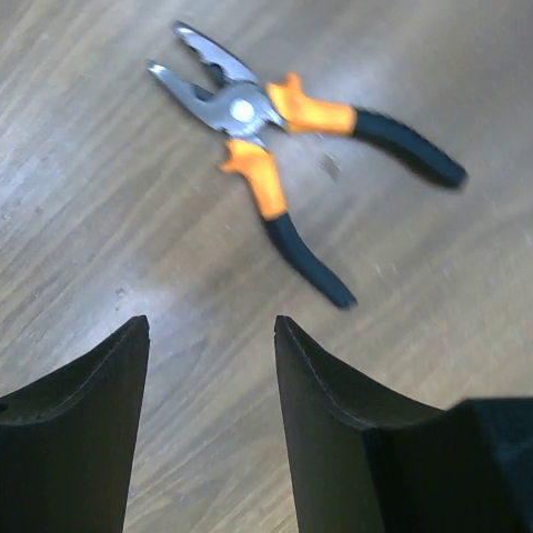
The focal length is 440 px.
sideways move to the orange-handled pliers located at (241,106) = right by 0.5 in
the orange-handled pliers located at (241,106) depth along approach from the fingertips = 3.2 in
